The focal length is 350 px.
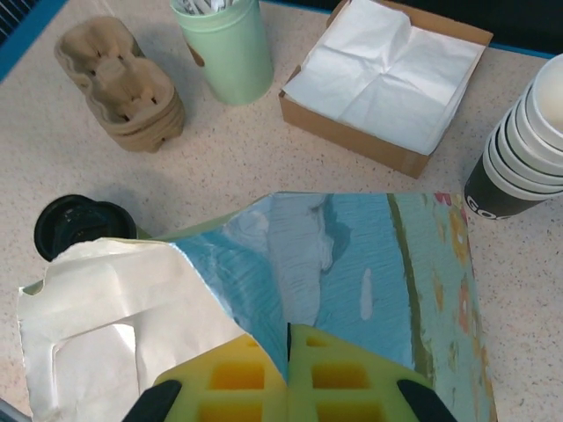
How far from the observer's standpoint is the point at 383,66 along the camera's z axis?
46.2cm

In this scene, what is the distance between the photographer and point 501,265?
39.5 centimetres

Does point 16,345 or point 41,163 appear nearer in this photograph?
point 16,345

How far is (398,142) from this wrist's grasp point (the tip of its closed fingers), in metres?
0.37

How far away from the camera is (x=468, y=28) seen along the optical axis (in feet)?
1.48

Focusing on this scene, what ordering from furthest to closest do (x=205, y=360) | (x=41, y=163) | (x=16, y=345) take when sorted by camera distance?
(x=41, y=163)
(x=16, y=345)
(x=205, y=360)

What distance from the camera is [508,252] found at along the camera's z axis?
1.310 feet

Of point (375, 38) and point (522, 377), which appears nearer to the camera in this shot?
point (522, 377)

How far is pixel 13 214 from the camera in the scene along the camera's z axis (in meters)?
0.51

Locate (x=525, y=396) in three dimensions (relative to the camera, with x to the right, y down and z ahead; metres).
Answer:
(0.248, 0.186, 0.348)

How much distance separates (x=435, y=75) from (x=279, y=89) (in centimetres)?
22.1

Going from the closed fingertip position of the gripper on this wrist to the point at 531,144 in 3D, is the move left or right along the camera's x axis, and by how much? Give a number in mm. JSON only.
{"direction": "right", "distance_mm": 196}

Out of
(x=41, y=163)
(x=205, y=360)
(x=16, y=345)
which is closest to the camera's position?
(x=205, y=360)

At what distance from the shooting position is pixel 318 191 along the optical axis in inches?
17.95

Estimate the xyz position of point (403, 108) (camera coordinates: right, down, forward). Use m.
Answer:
(0.153, -0.135, 0.435)

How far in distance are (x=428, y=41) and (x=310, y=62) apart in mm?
164

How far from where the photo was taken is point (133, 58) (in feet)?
1.54

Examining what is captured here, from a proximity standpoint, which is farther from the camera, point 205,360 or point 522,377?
point 522,377

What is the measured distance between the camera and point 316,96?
17.97 inches

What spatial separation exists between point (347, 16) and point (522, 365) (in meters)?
0.49

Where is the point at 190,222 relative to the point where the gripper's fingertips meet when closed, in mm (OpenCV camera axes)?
(-127, -23, 375)

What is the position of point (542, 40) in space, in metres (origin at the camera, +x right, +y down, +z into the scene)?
(0.373, -0.251, 0.491)

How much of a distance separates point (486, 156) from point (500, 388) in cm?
24.0

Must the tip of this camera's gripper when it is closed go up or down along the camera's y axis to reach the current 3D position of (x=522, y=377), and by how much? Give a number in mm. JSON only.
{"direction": "down", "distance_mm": 135}

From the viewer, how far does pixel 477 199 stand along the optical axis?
0.39 meters

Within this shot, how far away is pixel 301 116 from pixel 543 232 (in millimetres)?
328

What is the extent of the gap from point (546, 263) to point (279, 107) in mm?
396
